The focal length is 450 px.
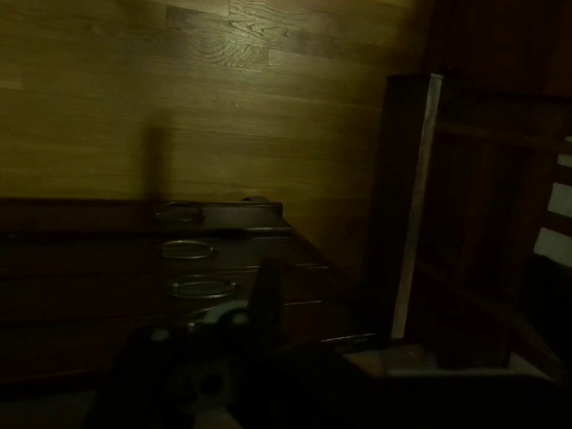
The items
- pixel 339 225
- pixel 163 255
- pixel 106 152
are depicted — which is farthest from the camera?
pixel 339 225

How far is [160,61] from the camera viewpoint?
3.672ft

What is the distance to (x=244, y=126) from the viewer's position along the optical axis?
4.031 ft

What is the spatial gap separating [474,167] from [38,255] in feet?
3.18

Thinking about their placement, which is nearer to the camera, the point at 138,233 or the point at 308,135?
the point at 138,233

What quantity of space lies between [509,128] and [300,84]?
560 millimetres

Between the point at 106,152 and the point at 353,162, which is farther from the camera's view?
the point at 353,162

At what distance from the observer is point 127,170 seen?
1.16 meters

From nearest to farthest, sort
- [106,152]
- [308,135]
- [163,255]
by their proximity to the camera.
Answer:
[163,255] < [106,152] < [308,135]

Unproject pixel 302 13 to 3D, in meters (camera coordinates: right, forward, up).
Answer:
(0.046, 1.195, 0.537)

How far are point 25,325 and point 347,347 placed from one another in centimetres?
37.4

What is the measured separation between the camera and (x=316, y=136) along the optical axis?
4.284ft

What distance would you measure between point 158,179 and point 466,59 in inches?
34.60

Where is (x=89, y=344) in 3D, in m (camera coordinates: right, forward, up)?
(-0.214, 0.506, -0.142)

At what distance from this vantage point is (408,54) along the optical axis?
1328mm

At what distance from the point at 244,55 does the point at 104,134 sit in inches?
15.87

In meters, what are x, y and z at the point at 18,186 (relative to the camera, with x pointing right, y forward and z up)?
(-0.620, 1.096, 0.065)

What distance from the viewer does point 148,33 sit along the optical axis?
43.05 inches

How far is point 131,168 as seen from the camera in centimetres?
116.5

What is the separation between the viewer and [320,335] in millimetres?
561

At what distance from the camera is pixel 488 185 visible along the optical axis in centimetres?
99.9

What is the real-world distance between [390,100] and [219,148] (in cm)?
72.5

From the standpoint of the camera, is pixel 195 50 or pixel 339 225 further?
pixel 339 225
